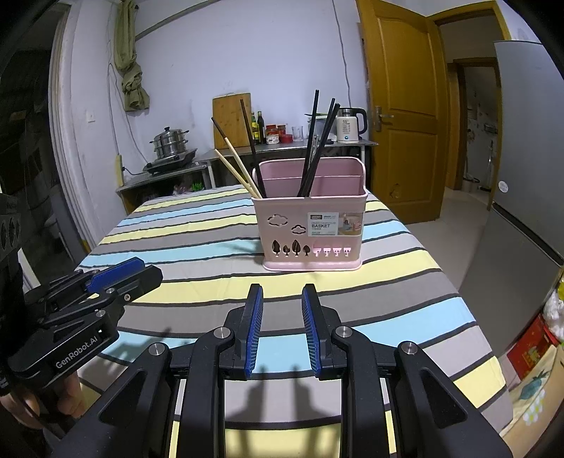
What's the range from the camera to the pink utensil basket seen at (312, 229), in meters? 0.276 m
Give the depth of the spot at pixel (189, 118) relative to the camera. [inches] 58.5 in
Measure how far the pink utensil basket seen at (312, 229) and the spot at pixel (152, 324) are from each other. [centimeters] 25.0 cm
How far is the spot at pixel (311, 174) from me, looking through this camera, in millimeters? 262 mm
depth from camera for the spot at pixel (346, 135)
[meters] 1.229 m
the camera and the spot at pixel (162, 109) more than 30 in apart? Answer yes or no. yes
